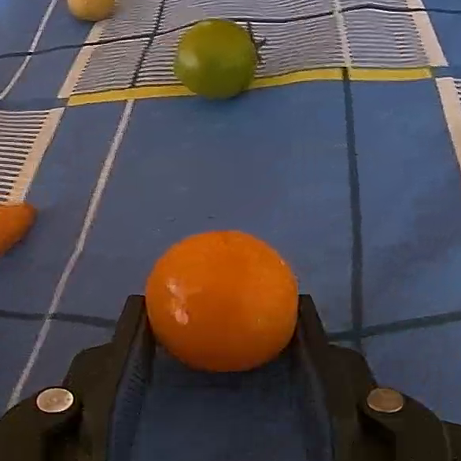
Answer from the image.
Input: If objects in the photo were listed from top to bottom, which of the orange at (221, 295) or the small tan fruit at (90, 0) would come earlier?
Output: the small tan fruit
Input: Suppose both were swapped for identical balls at the same spots. Which ball would appear tinier, the green lime at (217, 57) or the orange at (221, 295)?
Output: the green lime
Input: Suppose a cable pulls the small tan fruit at (90, 0) and the orange at (221, 295) toward the lens at the same speed. Does the orange at (221, 295) arrive first?
Output: yes
Input: If the small tan fruit at (90, 0) were nudged slightly rightward in the image, would it get farther sideways from the orange at (221, 295)?
Output: no
Input: Suppose the small tan fruit at (90, 0) got nudged directly away from the green lime at (217, 57). Would it move to the right or left in the image?
Output: left
